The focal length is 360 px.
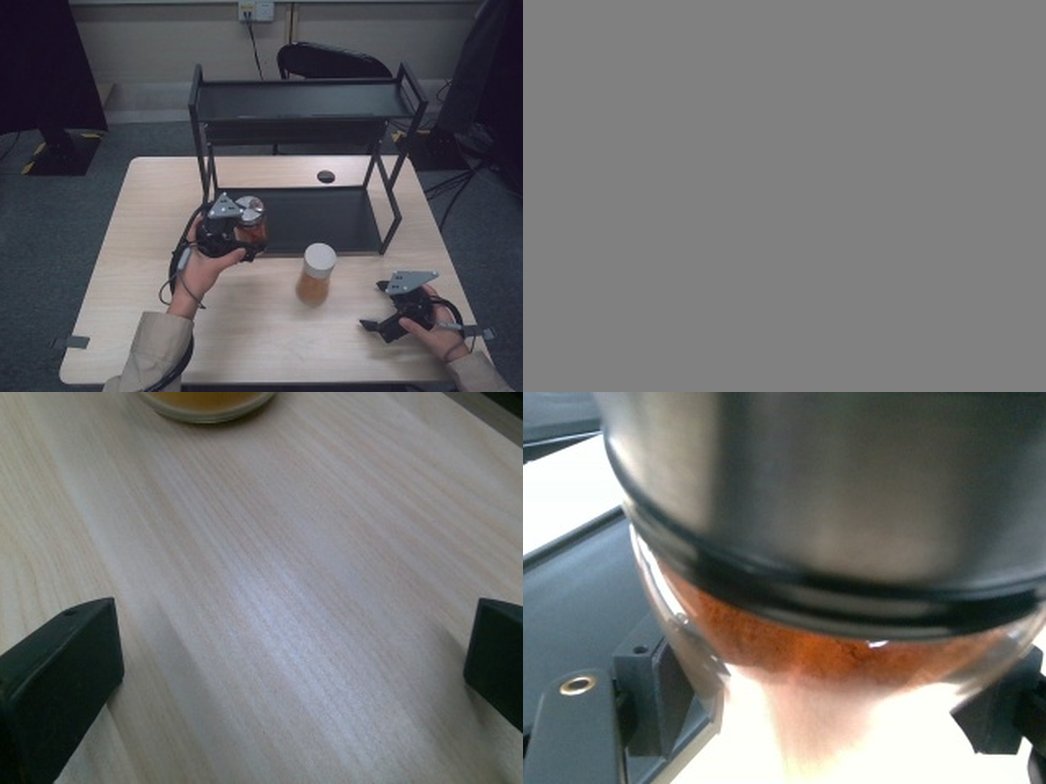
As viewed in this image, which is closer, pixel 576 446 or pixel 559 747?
pixel 559 747

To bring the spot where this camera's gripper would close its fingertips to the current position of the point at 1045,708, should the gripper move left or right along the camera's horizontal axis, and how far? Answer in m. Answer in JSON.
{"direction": "right", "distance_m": 0.042}

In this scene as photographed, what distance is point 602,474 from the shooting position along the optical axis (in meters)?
0.345

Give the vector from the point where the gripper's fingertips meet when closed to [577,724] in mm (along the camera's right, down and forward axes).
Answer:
(-42, 16, -56)

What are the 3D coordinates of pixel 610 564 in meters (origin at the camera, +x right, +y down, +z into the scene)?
(-0.138, -0.019, 0.275)

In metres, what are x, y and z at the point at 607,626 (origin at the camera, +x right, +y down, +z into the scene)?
(-0.123, 0.027, 0.241)

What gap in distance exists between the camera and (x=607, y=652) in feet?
0.752

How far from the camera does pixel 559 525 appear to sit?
11.72 inches

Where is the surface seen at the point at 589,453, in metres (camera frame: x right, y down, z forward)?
(-0.207, -0.143, 0.366)

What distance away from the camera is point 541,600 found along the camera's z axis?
24.9cm

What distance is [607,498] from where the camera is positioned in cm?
32.4

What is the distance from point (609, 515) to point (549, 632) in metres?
0.121

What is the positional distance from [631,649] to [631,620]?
7.44 inches

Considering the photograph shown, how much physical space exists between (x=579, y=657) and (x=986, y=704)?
0.232 m

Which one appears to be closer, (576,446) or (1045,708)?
(1045,708)

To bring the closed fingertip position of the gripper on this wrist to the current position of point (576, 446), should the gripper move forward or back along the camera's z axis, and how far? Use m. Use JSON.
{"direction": "forward", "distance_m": 0.258}

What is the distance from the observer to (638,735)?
0.244ft

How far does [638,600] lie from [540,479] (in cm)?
18.9

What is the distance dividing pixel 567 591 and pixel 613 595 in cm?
3.4

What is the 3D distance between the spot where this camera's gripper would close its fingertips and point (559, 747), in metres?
0.075

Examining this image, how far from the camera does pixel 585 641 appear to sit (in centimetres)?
23.3

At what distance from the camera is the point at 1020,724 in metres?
0.073

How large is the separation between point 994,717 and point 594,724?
0.078 meters

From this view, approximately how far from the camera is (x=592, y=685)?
0.214 feet
